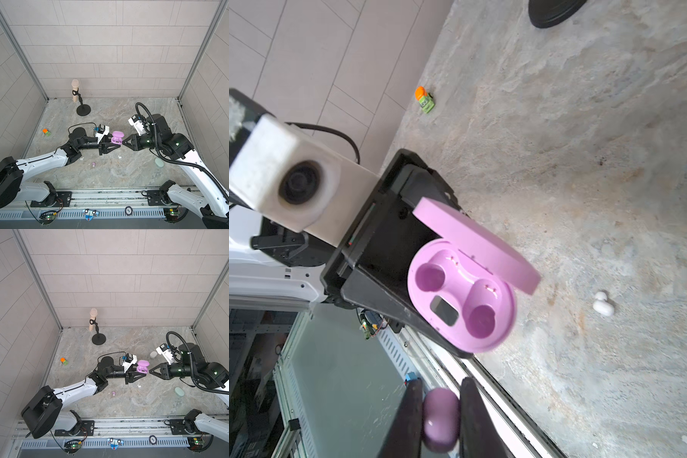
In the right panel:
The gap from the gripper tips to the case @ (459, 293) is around 43 mm.
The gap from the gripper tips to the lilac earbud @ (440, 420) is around 12 mm.
